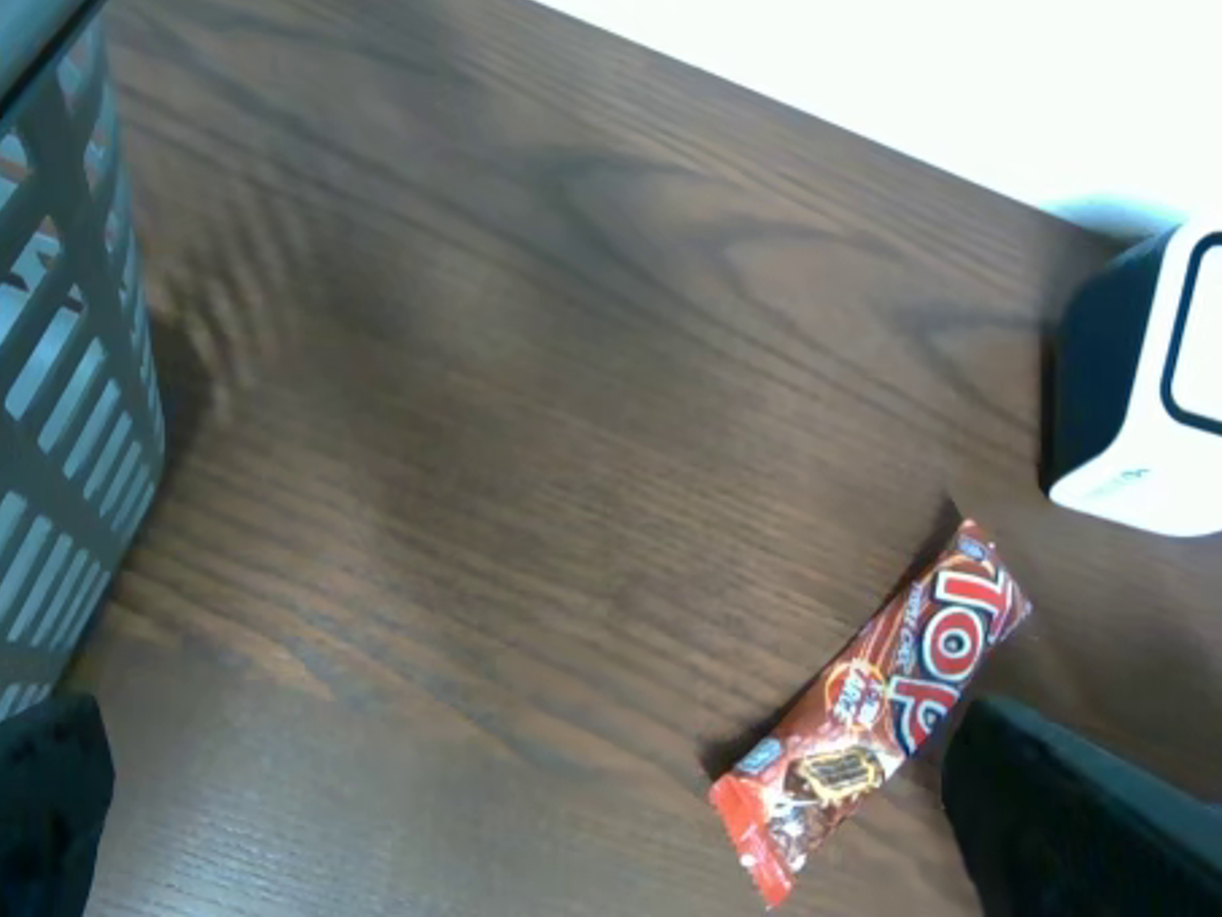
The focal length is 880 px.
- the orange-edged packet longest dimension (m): 0.162
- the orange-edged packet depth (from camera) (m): 0.342
